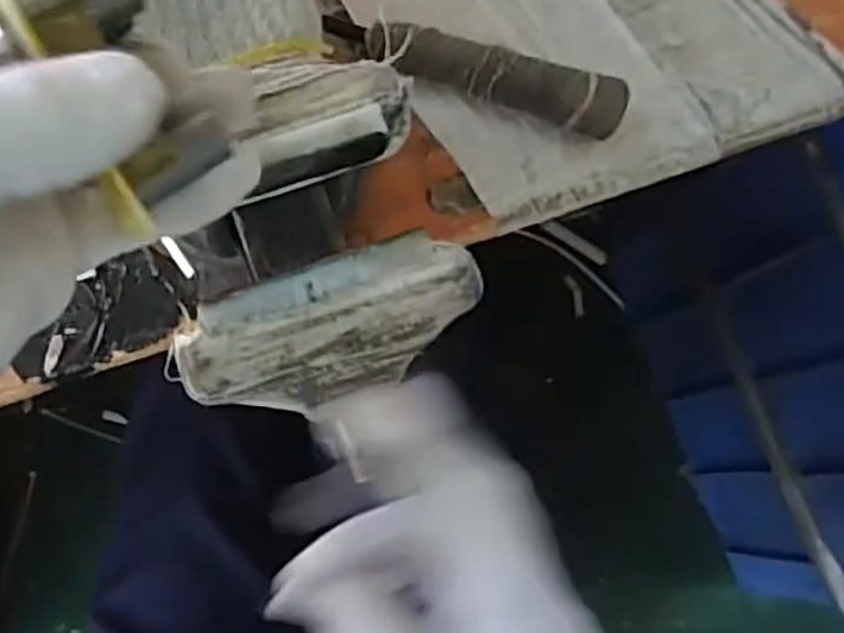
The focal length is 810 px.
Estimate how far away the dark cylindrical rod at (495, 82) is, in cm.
40.5
